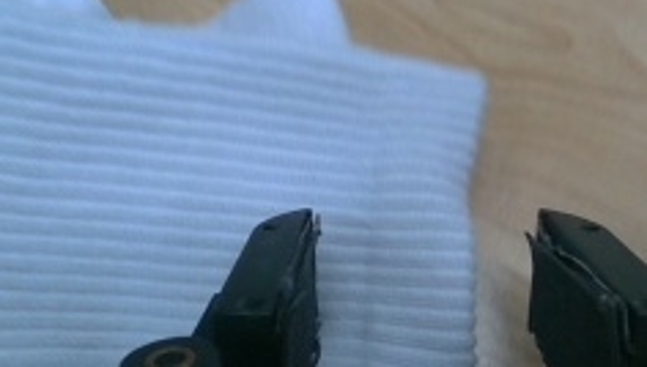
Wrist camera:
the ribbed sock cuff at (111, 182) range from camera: 13.1 cm
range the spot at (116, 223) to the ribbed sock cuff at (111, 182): 1.0 cm
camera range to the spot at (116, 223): 12.7 cm
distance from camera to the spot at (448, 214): 11.9 cm
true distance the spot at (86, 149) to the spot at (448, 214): 7.9 cm
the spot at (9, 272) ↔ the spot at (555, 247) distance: 10.5 cm
